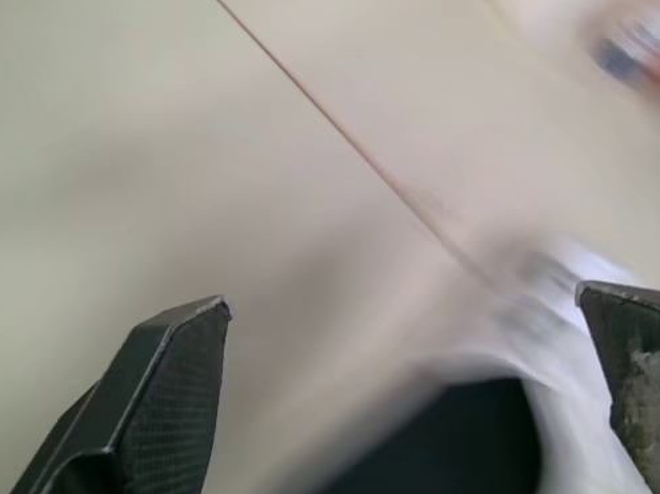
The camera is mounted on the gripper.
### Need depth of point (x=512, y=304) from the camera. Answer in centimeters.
It's 26.2 centimeters away.

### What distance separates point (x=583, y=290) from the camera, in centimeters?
Somewhere near 9.9 centimeters.

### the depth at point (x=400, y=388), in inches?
Its depth is about 8.5 inches.

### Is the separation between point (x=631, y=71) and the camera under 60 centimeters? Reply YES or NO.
YES

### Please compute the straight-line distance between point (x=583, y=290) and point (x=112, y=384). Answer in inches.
3.3 inches

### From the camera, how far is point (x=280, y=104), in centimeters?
Maybe 25.6 centimeters.

